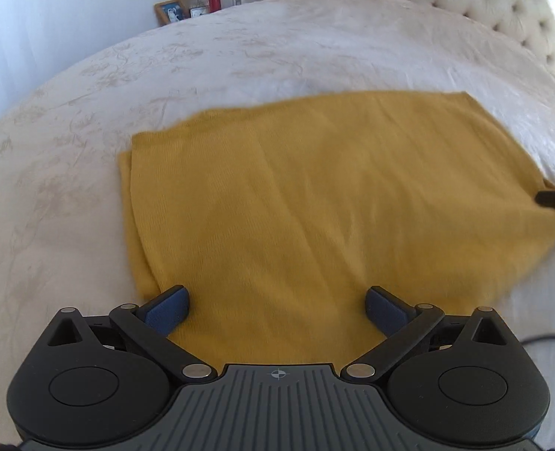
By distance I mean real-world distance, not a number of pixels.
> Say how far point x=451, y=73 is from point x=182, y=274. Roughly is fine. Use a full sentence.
The distance of point x=451, y=73 from point x=182, y=274 is about 23 in.
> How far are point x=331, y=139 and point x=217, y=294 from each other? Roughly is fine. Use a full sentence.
A straight line from point x=331, y=139 to point x=217, y=294 would be 6 in long.
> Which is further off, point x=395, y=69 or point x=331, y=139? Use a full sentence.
In this photo, of point x=395, y=69 and point x=331, y=139, the more distant one is point x=395, y=69.
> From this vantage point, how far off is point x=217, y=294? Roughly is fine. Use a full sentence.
Point x=217, y=294 sits 5 in from the camera.
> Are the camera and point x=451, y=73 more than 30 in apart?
no
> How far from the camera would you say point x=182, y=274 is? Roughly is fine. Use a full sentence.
Relative to the camera, point x=182, y=274 sits at a depth of 5 in.
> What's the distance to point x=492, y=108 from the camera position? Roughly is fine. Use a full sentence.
Looking through the camera, point x=492, y=108 is about 12 in away.
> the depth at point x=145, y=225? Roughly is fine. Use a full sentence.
Along the camera's viewing axis, point x=145, y=225 is 6 in out.
